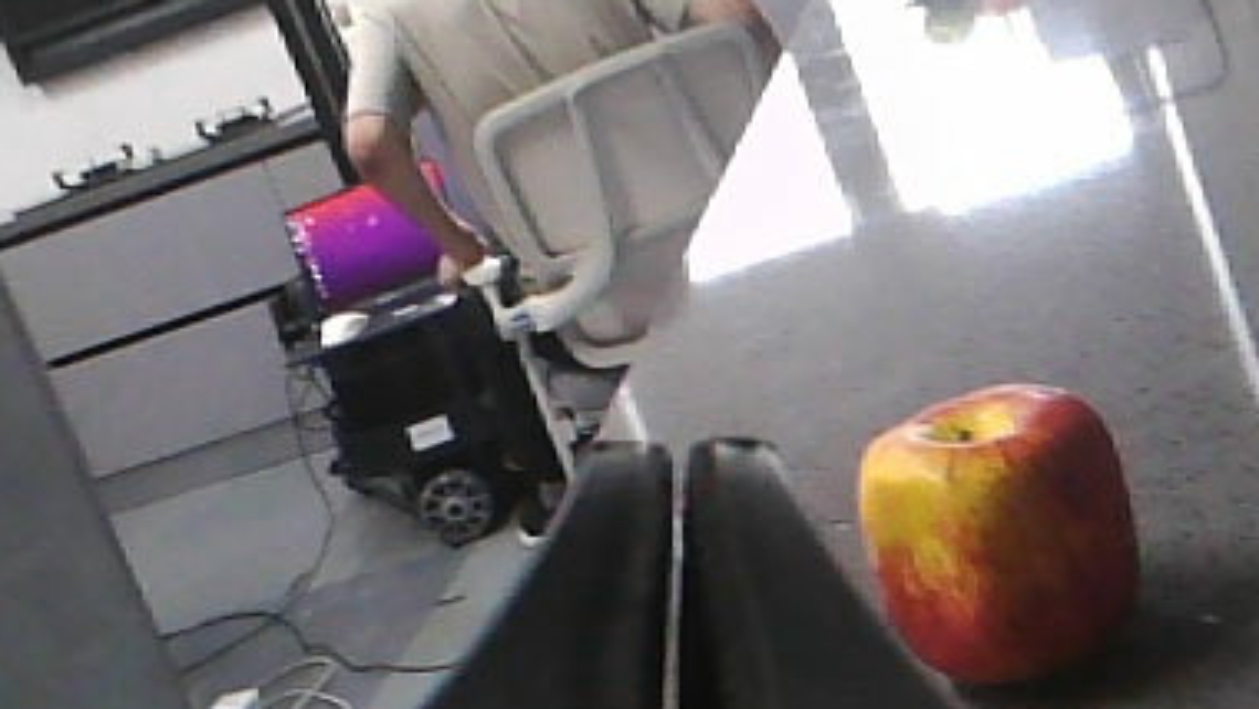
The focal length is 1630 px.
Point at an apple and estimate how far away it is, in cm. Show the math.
Location: (995, 508)
Endpoints: (956, 398), (1048, 674)
Span in pixels = √((1048 - 956)² + (674 - 398)²) = 291 px
Real span ≈ 7.3 cm
Distance = focal length × real span / span in pixels = 1630 × 7.3 / 291 = 40.9 cm
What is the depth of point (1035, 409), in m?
0.418
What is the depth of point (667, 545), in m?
0.111
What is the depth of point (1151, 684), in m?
0.395
